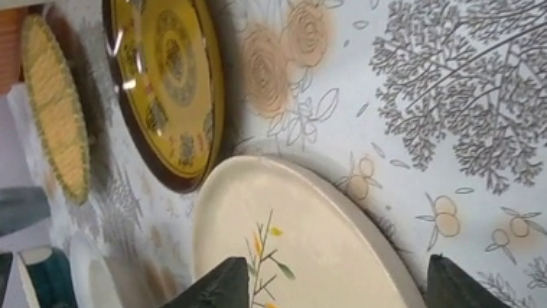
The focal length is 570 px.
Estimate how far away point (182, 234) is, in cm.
40.7
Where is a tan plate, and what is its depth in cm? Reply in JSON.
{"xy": [51, 93], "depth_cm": 56.1}
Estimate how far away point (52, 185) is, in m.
0.736
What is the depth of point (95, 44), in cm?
45.1
